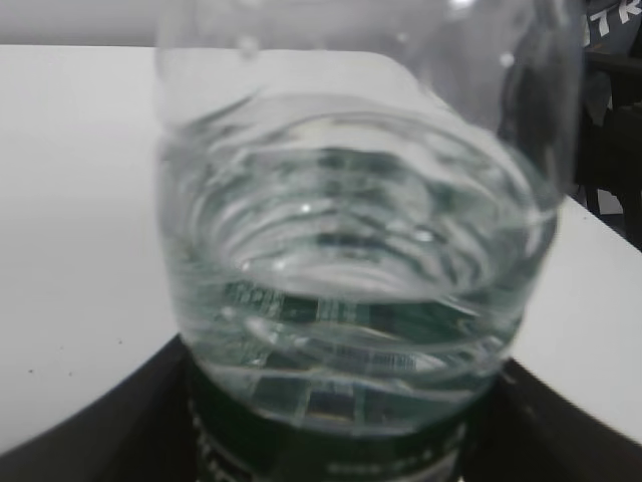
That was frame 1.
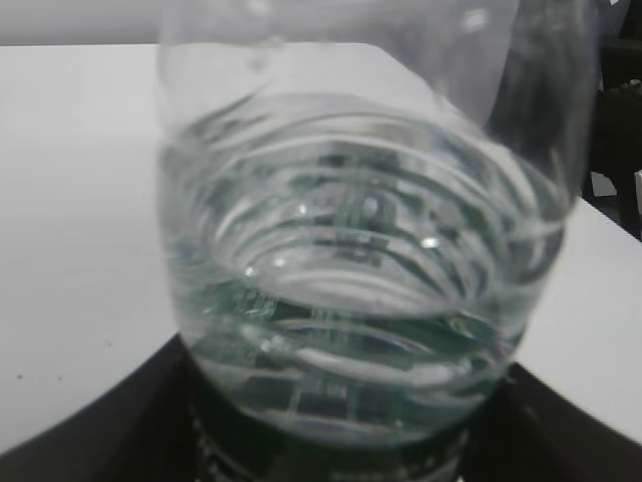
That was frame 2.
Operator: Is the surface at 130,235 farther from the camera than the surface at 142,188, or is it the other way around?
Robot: The surface at 142,188.
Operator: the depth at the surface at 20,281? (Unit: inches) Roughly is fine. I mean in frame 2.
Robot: 8 in.
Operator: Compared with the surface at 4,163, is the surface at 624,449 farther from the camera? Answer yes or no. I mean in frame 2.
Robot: No.
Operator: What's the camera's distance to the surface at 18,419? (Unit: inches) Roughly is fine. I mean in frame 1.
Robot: 6 in.
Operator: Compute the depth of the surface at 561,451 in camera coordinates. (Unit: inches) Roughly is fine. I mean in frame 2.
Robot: 3 in.
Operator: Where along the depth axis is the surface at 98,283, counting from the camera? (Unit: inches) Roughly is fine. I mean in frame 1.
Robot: 8 in.
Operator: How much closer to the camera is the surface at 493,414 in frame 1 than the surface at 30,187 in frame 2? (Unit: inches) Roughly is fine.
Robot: 6 in.
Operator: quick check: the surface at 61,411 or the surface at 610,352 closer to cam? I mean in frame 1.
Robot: The surface at 61,411.
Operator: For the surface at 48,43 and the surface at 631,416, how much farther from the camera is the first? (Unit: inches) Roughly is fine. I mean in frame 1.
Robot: 13 in.
